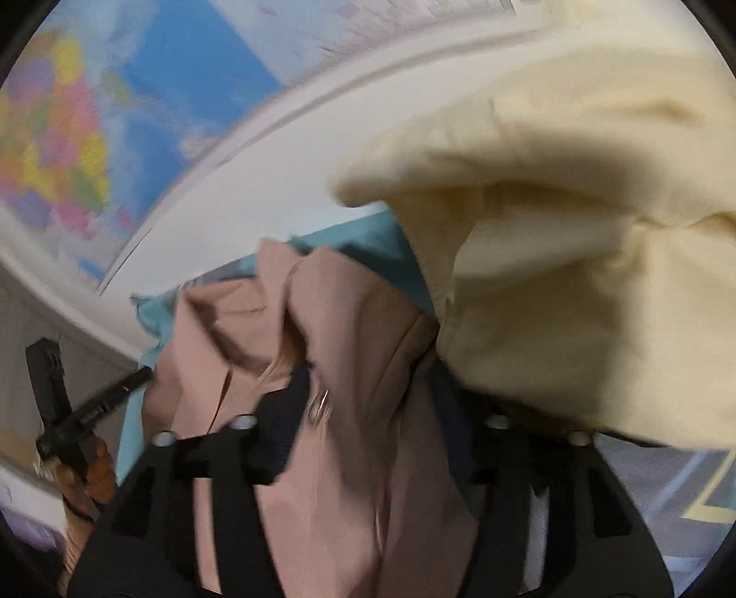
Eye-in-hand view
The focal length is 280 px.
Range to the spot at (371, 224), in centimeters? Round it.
I'd estimate 18 centimeters.

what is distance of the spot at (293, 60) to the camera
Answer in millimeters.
Somewhere near 91 millimeters.

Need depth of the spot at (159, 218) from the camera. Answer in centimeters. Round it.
Approximately 19 centimeters.

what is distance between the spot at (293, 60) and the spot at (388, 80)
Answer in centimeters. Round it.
About 4 centimeters.

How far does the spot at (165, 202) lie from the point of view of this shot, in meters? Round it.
0.18 meters, roughly.

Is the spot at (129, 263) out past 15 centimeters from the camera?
Yes

